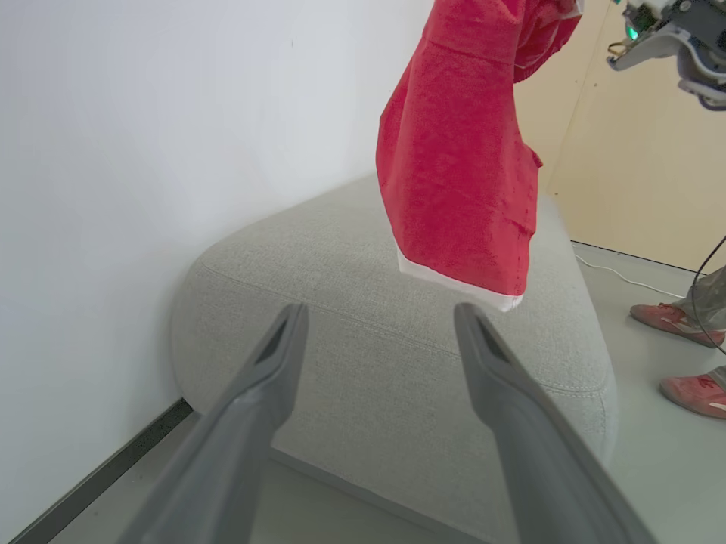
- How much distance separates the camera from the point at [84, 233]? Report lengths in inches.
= 15.6
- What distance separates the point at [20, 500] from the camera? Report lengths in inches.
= 16.6
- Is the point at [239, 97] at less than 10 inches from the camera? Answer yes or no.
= no
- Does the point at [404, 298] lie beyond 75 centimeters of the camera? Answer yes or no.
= no
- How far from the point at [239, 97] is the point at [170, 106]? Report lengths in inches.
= 4.6
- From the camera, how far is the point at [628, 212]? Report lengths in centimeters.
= 157.9
